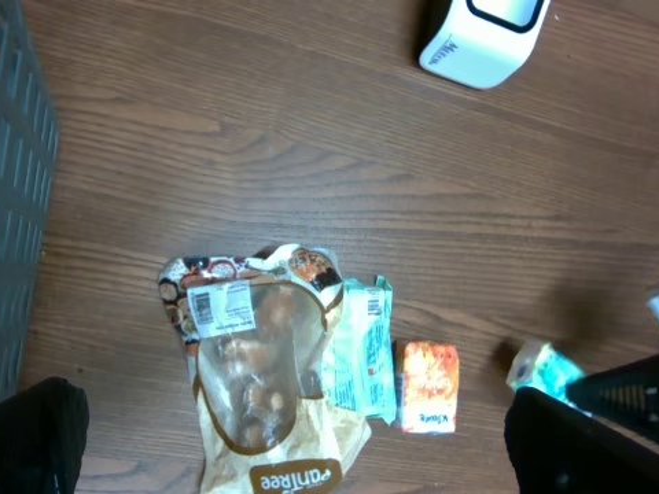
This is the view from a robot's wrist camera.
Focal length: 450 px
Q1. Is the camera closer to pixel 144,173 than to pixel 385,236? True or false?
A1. True.

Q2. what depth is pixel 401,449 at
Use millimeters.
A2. 411

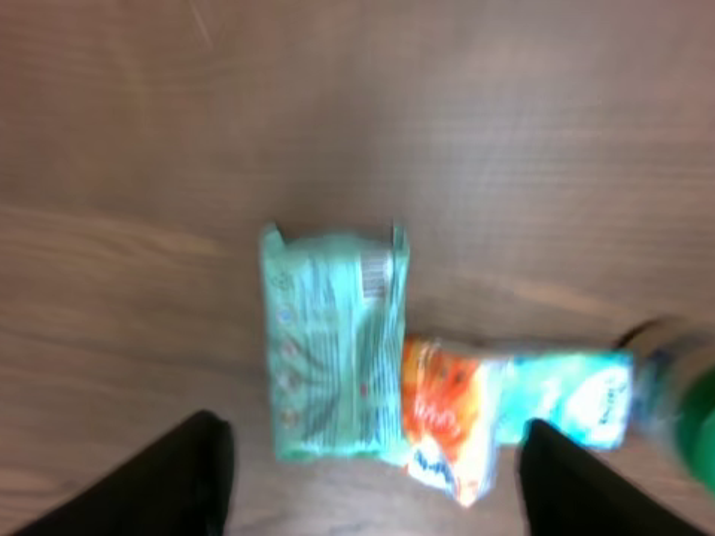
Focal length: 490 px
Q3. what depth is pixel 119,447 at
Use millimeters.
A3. 291

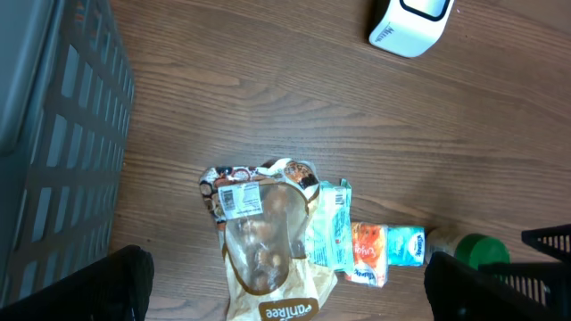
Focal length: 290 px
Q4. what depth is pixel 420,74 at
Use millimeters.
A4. 458

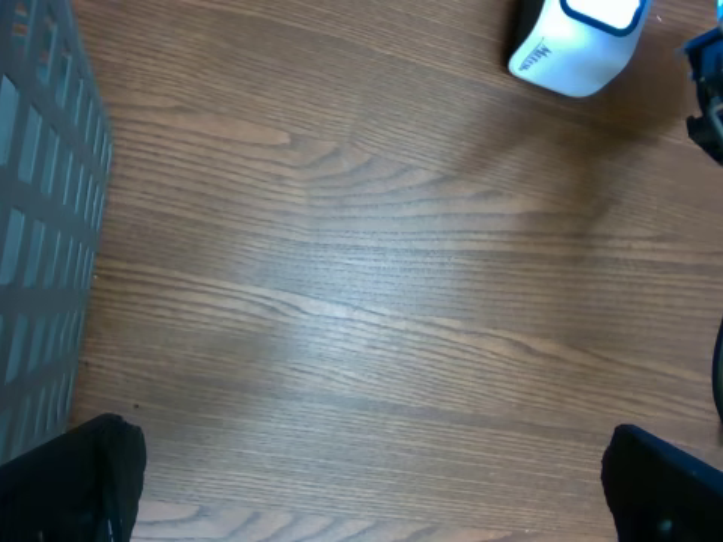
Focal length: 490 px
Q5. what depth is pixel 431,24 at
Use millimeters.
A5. 420

